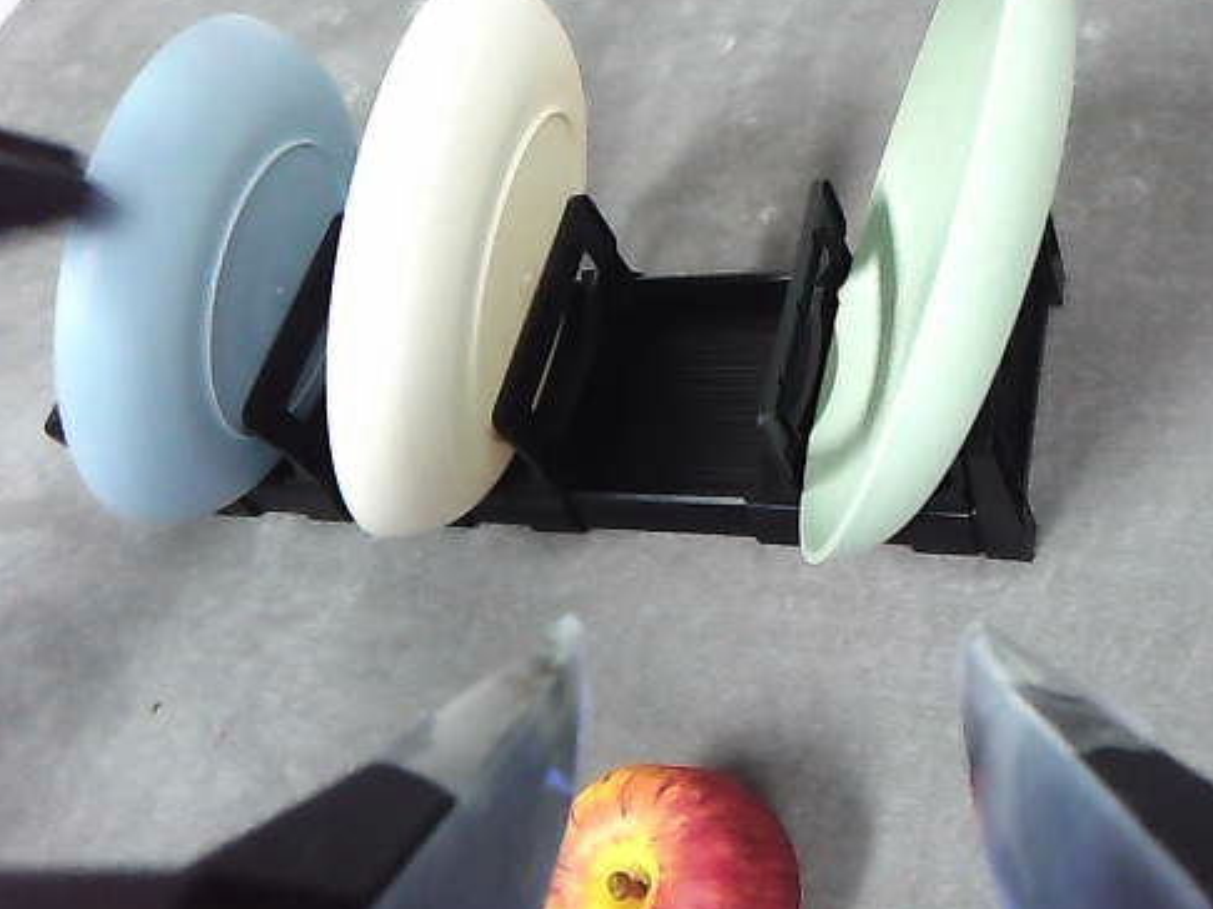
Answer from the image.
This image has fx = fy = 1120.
[INFO] object length the blue plate: 7 inches
